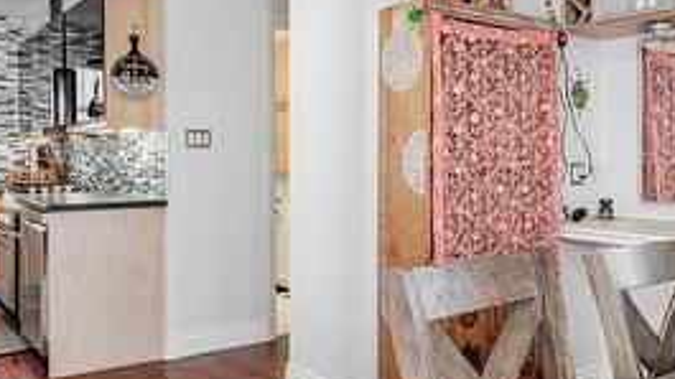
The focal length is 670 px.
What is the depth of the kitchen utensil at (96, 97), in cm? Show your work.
Edge pixels: (95, 77), (95, 119)
Actual size: about 26.3 cm
Size in pixels = 119 - 77 = 42 px
Distance from the camera = focal length * actual size / size in pixels = 670 * 26.3 / 42 = 419.5 cm
